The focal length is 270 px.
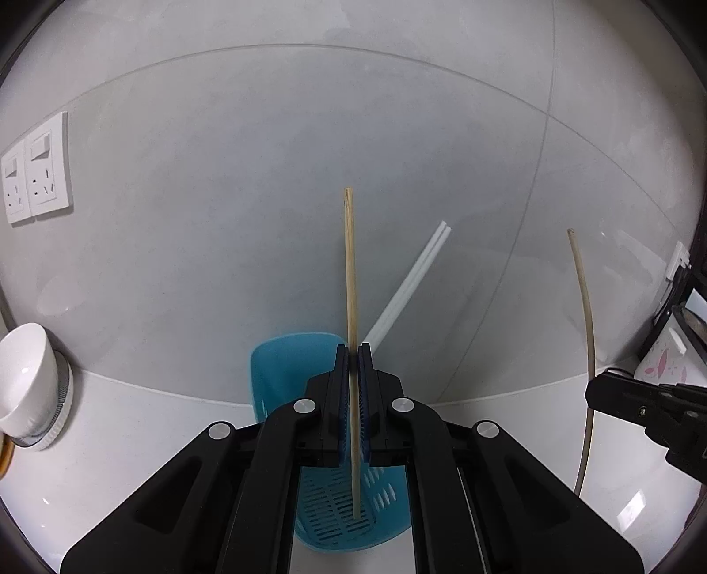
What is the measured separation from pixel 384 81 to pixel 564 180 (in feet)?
0.47

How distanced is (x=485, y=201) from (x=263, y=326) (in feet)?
0.57

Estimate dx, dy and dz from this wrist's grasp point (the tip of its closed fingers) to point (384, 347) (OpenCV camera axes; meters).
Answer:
(0.027, 0.011, 0.080)

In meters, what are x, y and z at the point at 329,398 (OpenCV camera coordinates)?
(-0.007, 0.035, 0.081)

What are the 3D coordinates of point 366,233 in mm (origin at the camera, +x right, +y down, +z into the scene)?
(9, -33, 157)

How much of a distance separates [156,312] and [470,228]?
24.0 cm

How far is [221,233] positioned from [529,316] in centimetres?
25.6

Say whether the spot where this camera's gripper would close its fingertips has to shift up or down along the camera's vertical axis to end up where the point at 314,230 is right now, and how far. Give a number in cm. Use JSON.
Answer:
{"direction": "up", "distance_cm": 6.9}

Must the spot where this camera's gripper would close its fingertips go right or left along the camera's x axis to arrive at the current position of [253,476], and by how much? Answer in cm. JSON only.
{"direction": "left", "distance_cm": 2.1}

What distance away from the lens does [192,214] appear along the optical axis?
5.52 inches

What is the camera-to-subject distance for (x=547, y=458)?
20.1cm

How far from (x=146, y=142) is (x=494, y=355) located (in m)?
0.33

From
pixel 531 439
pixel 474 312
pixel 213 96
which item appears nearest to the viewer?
pixel 213 96

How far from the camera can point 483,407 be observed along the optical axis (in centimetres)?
26.6

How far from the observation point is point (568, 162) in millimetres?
130

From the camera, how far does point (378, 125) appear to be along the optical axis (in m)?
0.12

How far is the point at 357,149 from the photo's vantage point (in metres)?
0.13

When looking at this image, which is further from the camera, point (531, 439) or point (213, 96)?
point (531, 439)

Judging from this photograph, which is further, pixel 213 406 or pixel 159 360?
pixel 213 406

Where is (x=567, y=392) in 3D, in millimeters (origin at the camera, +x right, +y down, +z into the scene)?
(314, 149, 279)

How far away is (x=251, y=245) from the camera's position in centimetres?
15.6

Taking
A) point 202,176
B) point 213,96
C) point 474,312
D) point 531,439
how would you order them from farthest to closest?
1. point 531,439
2. point 474,312
3. point 202,176
4. point 213,96

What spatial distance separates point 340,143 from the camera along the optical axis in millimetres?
127

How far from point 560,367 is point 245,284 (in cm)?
37.7

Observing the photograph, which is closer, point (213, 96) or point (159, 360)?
point (213, 96)

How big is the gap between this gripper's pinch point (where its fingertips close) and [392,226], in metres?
0.08

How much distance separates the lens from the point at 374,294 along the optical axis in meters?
0.18
